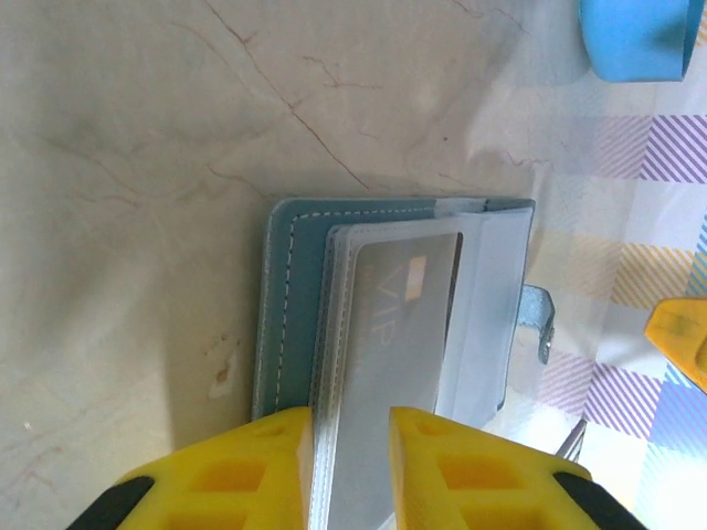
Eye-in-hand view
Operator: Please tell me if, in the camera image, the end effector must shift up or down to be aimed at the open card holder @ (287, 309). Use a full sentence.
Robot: For the fingers to point right at the open card holder @ (287, 309), the wrist-cam view says move up.
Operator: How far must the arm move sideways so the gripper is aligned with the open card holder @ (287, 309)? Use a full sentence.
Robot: The TCP must translate sideways to align with the open card holder @ (287, 309), by 0.5 inches left.
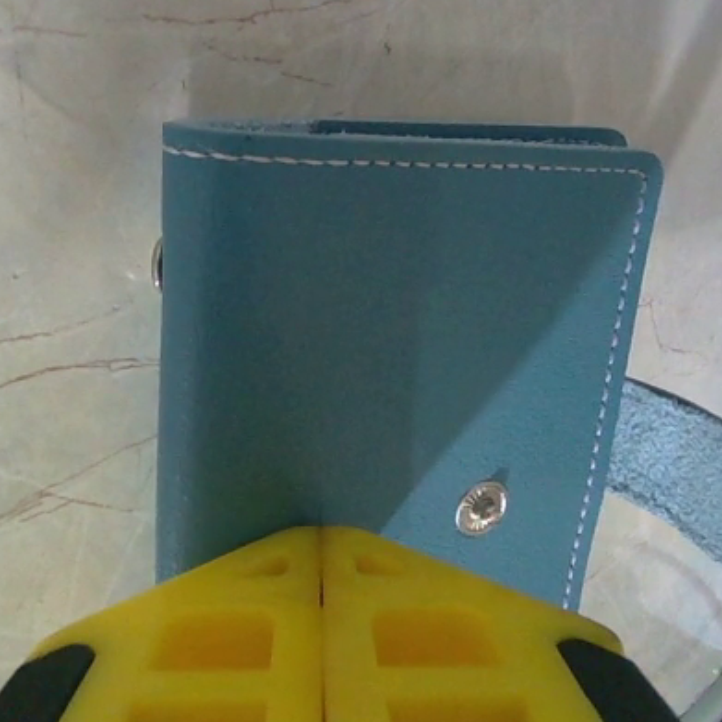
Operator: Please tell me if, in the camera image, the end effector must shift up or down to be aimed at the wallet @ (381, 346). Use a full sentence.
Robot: For the fingers to point right at the wallet @ (381, 346), the wrist-cam view says move up.
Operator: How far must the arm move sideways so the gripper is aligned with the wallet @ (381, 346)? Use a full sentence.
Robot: The TCP must translate sideways to align with the wallet @ (381, 346), by 0.3 inches right.
